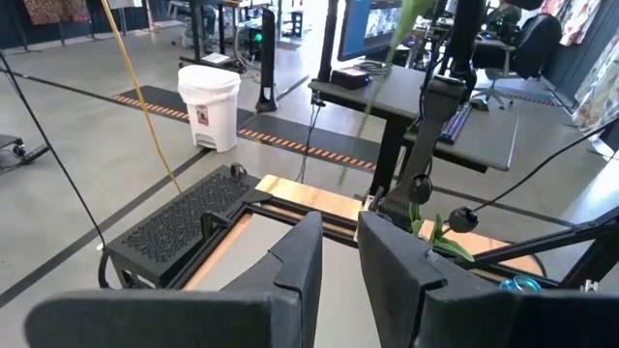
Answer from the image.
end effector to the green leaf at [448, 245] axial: 31.0 centimeters
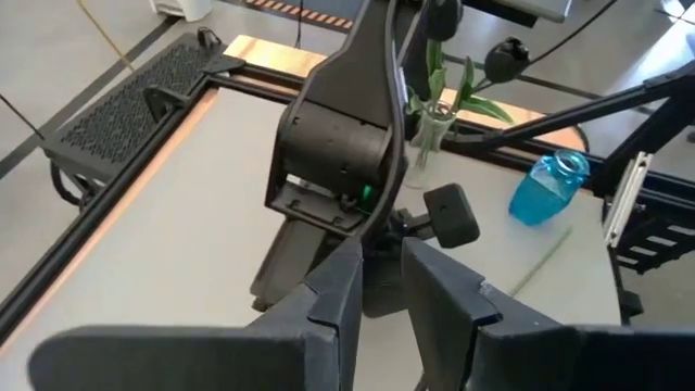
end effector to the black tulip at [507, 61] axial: 21.3 centimeters
